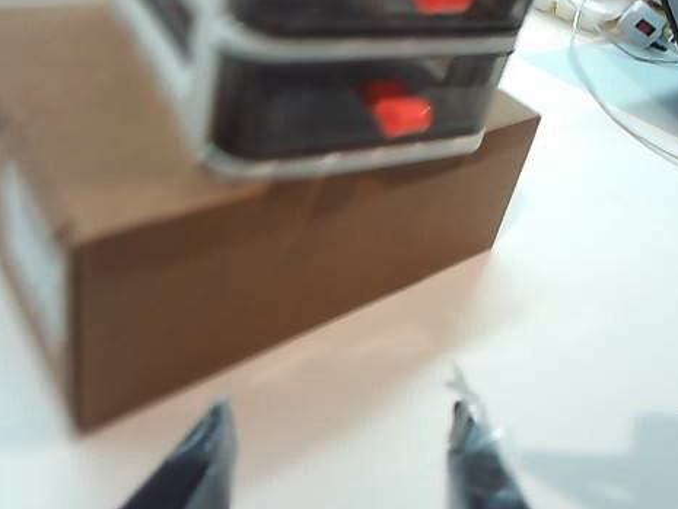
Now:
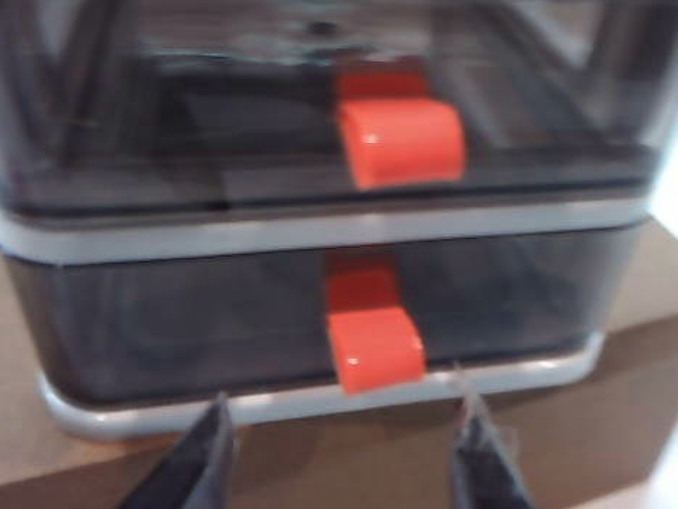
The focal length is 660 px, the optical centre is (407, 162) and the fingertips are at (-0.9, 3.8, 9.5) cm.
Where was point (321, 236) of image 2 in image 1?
[383, 52]
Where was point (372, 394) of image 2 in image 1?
[387, 153]
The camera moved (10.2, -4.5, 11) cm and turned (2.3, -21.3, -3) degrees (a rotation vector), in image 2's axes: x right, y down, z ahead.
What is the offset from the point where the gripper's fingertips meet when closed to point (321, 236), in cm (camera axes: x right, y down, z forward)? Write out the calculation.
Match in image 1: (383, 52)
Lens distortion: small
Without the rotation = (383, 52) rotated by (-2.3, 21.3, 3) degrees = (642, 79)
Shift in x = 642 - 321 = 321 px
Pixels from centre = 642 - 407 = 235 px
Depth = (focal length * move right - pixels from centre * move ahead) / shift = (660 * 10.2 - 235 * 11) / 321 = (6732 - 2585) / 321 = 4147 / 321 = 12.9 cm
Right of the camera = (x - centre x) * depth / focal length = (321 - 407) * 12.9 / 660 = -1.7 cm
Down from the camera = (y - centre y) * depth / focal length = (236 - 162) * 12.9 / 660 = 1.4 cm
From the fingertips = (right, down, depth) - fingertips = (-1.7, 1.4, 12.9) - (-0.9, 3.8, 9.5) = (-0.8, -2.4, 3.4) cm
Between the fingers? no
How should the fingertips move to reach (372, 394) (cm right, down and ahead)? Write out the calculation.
Match in image 1: (387, 153)
Lens distortion: small
Without the rotation = (387, 153) rotated by (-2.3, 21.3, 3) degrees = (641, 186)
Shift in x = 641 - 372 = 269 px
Pixels from centre = 641 - 407 = 234 px
Depth = (focal length * move right - pixels from centre * move ahead) / shift = (660 * 10.2 - 234 * 11) / 269 = (6732 - 2574) / 269 = 4158 / 269 = 15.5 cm
Right of the camera = (x - centre x) * depth / focal length = (372 - 407) * 15.5 / 660 = -0.8 cm
Down from the camera = (y - centre y) * depth / focal length = (394 - 162) * 15.5 / 660 = 5.4 cm
From the fingertips = (right, down, depth) - fingertips = (-0.8, 5.4, 15.5) - (-0.9, 3.8, 9.5) = (0.1, 1.6, 6.0) cm
Between the fingers? no
